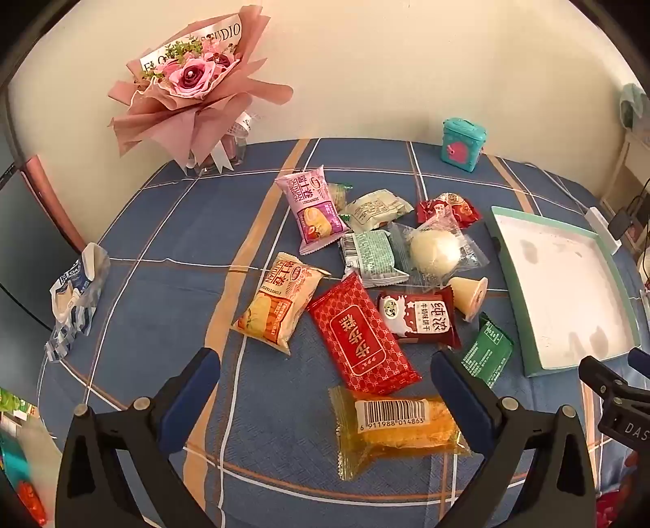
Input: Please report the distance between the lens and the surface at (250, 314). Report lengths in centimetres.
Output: Around 21.3 cm.
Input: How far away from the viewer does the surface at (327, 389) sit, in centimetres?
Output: Around 19.9 cm.
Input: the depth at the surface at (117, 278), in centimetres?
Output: Around 30.1 cm.
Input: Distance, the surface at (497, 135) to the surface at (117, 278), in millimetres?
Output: Around 796 mm.
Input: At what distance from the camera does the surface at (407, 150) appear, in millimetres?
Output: Around 431 mm.
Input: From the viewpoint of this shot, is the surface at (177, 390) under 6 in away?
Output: Yes.
